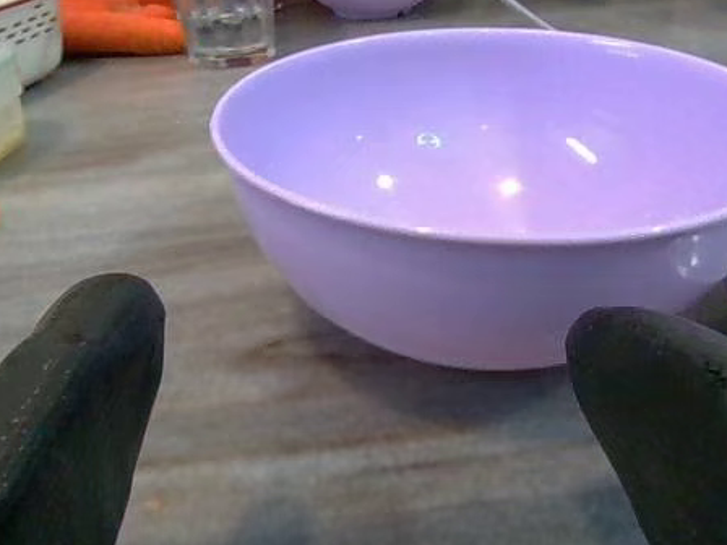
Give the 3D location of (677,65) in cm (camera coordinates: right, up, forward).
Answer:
(9.5, 6.3, 20.5)

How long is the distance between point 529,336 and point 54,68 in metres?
0.40

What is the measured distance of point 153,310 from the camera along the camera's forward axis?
9.4 cm

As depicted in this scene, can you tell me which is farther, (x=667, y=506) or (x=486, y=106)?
(x=486, y=106)

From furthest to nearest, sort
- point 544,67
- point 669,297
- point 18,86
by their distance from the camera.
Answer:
1. point 18,86
2. point 544,67
3. point 669,297

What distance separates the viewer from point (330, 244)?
5.31 inches

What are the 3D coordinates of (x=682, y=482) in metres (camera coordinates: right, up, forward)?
(0.037, -0.024, 0.077)

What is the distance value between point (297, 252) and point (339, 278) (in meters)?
0.01

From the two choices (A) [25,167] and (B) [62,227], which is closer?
(B) [62,227]

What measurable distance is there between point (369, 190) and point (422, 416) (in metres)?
0.09

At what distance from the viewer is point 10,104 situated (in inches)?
12.42

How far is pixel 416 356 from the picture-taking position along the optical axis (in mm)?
157

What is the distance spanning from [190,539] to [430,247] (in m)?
0.09

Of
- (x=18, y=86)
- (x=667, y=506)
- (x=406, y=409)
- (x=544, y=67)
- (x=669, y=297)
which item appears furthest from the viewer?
(x=18, y=86)

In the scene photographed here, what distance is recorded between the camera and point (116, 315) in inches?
3.29

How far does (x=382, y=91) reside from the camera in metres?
0.24

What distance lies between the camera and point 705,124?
7.61 inches

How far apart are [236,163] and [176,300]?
89 millimetres

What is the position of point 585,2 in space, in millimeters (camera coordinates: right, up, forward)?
(187, 228, 566)

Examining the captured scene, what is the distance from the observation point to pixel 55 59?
41.6cm

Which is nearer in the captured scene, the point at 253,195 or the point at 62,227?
the point at 253,195

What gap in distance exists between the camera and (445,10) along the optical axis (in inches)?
21.77

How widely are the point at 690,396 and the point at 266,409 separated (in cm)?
12.4
